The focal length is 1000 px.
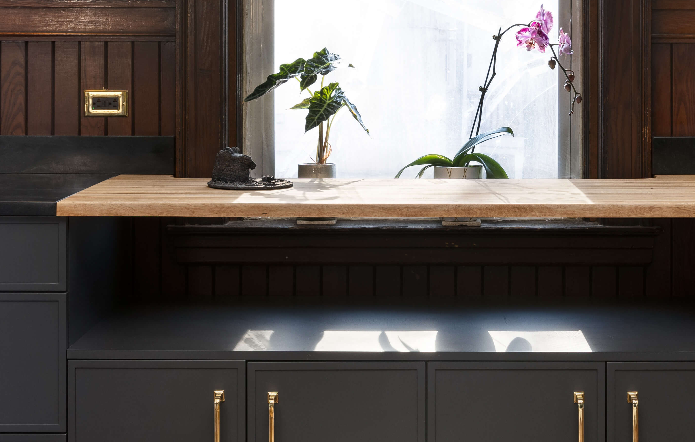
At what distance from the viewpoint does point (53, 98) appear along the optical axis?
2.77 meters

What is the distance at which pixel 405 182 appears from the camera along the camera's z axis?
8.10 feet

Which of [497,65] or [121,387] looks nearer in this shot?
[121,387]

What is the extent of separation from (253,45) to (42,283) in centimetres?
92

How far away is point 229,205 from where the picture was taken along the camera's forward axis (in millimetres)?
2183

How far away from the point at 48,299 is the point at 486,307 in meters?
1.05

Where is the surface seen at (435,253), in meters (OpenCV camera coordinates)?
(0.24, 0.08, 2.69)

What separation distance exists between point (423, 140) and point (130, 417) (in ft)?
3.51

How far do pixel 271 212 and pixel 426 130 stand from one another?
30.7 inches

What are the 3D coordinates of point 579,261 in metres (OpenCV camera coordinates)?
(0.62, 0.11, 2.67)

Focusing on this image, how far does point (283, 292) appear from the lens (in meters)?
2.74

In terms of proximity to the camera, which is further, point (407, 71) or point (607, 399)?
point (407, 71)

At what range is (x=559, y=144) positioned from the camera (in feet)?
9.07

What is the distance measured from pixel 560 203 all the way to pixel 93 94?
1.34 metres

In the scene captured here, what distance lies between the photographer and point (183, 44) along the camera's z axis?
2.66 m

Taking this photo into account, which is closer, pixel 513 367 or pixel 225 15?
pixel 513 367

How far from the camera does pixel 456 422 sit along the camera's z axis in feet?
7.22

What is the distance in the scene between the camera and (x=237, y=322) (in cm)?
246

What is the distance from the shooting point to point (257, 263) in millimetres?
2732

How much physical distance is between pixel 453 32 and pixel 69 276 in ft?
3.93

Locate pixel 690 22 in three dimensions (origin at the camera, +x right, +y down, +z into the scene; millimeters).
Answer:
(926, -536, 2615)
